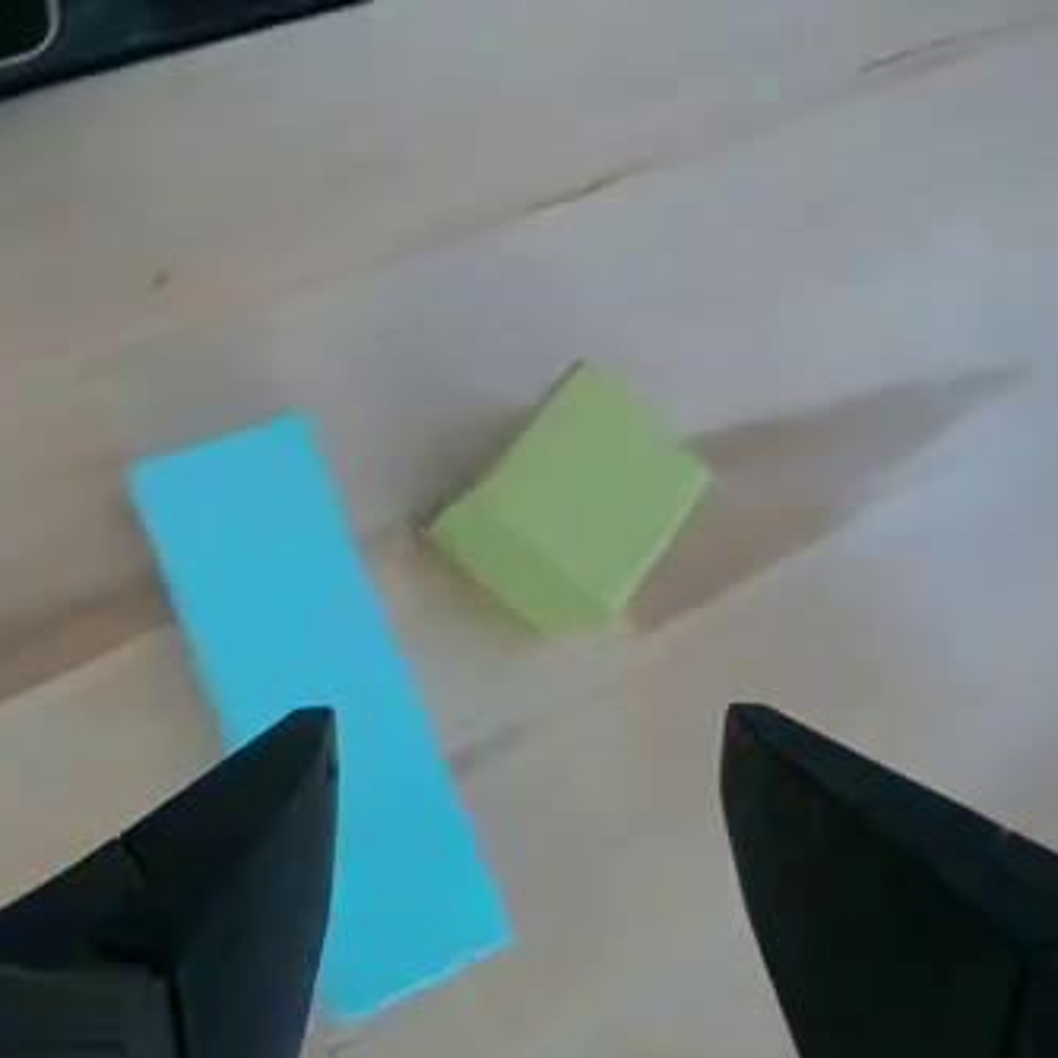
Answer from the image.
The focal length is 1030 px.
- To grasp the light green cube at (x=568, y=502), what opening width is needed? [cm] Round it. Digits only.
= 3
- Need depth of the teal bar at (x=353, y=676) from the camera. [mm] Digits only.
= 157
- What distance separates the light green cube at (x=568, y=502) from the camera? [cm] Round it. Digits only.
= 16
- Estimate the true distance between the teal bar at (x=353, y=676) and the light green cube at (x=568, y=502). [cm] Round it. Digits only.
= 4
